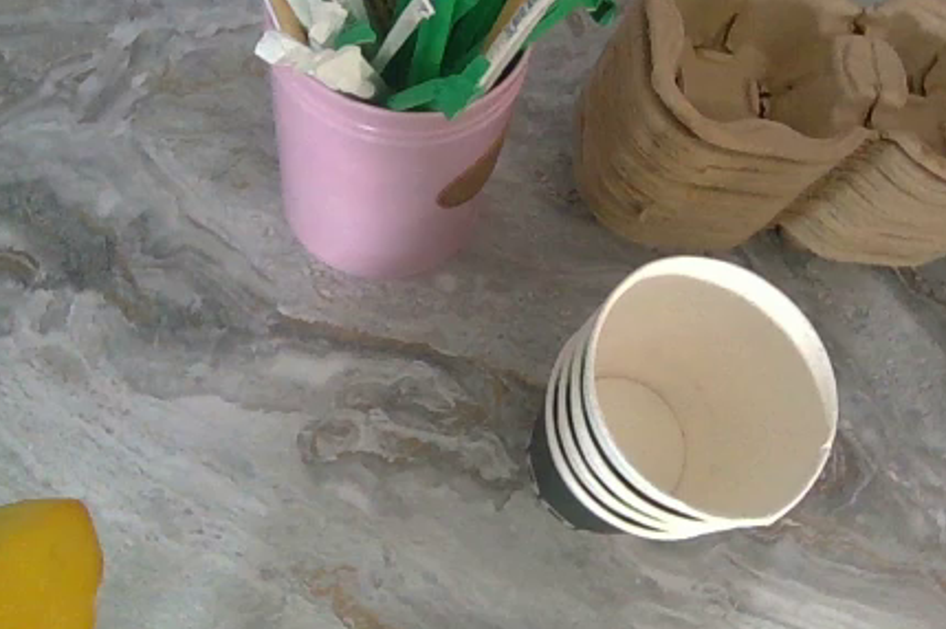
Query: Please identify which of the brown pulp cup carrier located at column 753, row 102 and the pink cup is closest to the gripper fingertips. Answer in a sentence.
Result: The pink cup is nearest.
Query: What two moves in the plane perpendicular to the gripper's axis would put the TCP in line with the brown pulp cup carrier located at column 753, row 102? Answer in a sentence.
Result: It's 10.8 cm right and 5.4 cm down.
